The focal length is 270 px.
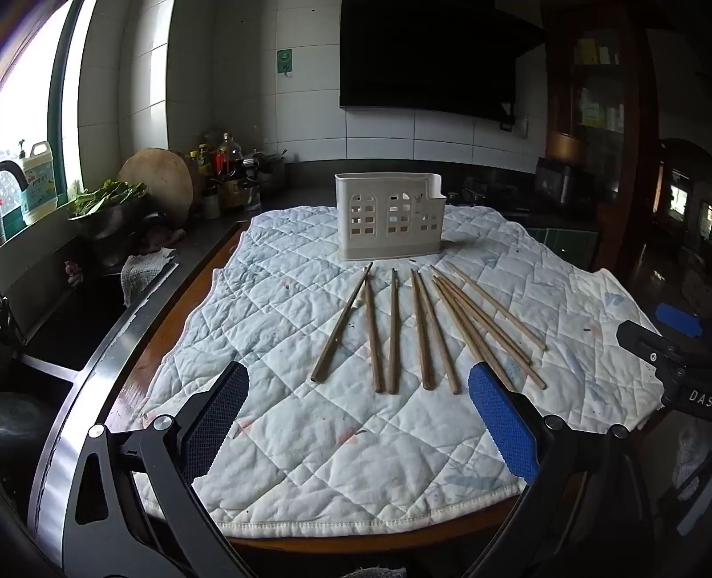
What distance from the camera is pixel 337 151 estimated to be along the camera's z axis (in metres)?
1.180

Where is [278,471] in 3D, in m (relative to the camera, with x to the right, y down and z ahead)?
(-0.062, 0.141, 0.170)

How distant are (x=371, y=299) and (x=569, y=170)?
1.145 meters

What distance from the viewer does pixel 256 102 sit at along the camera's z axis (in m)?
1.002

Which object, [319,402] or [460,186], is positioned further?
[460,186]

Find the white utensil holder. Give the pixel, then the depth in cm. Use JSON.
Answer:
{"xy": [390, 222], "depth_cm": 44.6}

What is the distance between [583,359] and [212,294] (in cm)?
53.6

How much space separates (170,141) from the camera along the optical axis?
0.698m

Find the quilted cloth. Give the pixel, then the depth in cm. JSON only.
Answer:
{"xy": [311, 467], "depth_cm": 17.5}

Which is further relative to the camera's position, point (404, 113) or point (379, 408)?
point (404, 113)

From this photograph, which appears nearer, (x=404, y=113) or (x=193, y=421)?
(x=193, y=421)

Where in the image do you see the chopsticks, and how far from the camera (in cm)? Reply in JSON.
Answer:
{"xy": [393, 331], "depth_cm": 30.4}

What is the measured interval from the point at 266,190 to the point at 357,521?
1119mm

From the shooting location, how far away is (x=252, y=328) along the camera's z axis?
0.318 m

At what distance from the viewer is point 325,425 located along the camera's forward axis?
20.8 centimetres

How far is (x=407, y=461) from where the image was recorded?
0.177 meters

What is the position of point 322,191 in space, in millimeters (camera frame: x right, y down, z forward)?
(-151, -394, 1078)

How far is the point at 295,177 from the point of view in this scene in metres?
1.186

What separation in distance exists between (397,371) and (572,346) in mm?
236

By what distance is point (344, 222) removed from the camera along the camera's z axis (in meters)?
0.438
